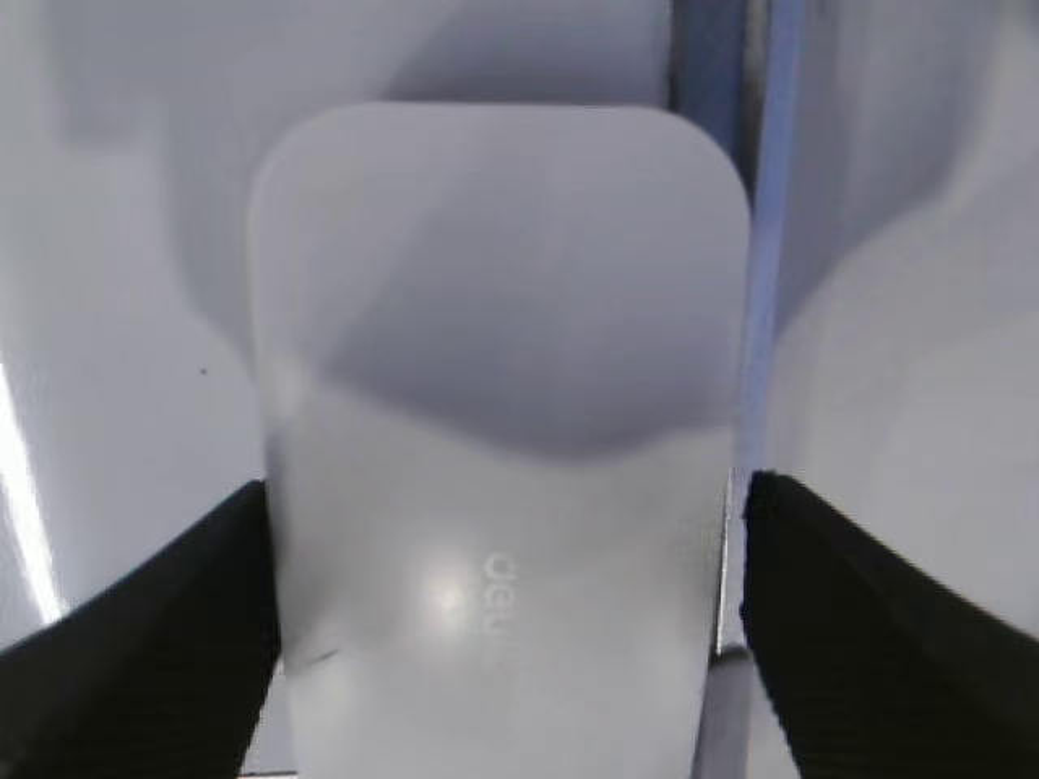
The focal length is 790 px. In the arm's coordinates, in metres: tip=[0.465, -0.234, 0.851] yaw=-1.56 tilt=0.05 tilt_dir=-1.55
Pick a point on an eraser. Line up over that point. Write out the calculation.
Eraser: pixel (495, 438)
Going straight down, the gripper lands at: (515, 527)
Gap right in the picture ~ -0.004 m
Gap up in the picture ~ 0.023 m
Picture right, in the arm's axes = (cos(yaw), sin(yaw)) = (cos(-1.56), sin(-1.56)) = (0.011, -1.000)
Picture up, in the arm's axes = (-sin(yaw), cos(yaw)) = (1.000, 0.011)
Move = gap right * picture right + gap up * picture up = -0.004 * (0.011, -1.000) + 0.023 * (1.000, 0.011) = (0.023, 0.004) m
Target = tip + move = (0.465, -0.234) + (0.023, 0.004) = (0.488, -0.230) m
Length of the move = sqrt(0.023**2 + 0.004**2) = 0.023 m
Lined up to begin with (within 0.02 m)? 0.023 >= 0.02, so no
